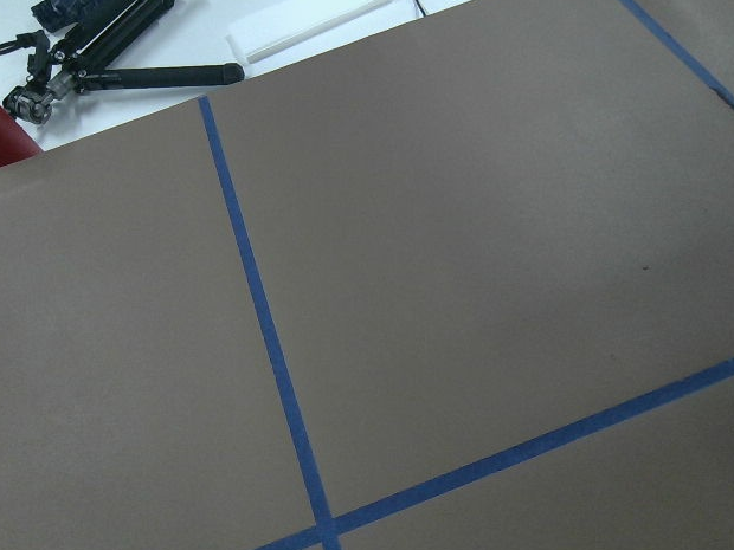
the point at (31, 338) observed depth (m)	0.417
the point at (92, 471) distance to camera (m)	0.361
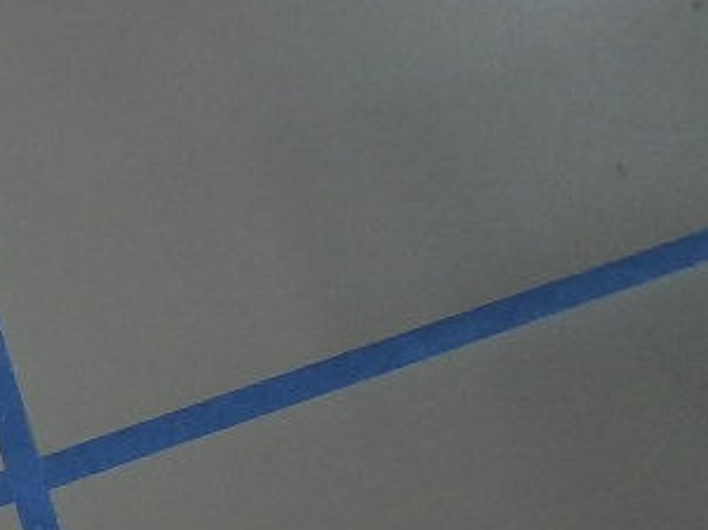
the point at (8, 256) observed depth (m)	0.327
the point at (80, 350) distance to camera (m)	0.319
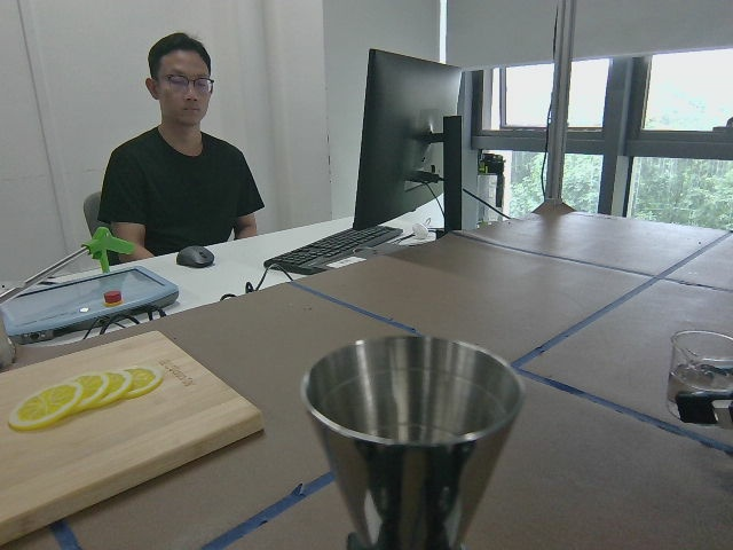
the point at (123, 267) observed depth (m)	1.200
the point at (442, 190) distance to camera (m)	1.300
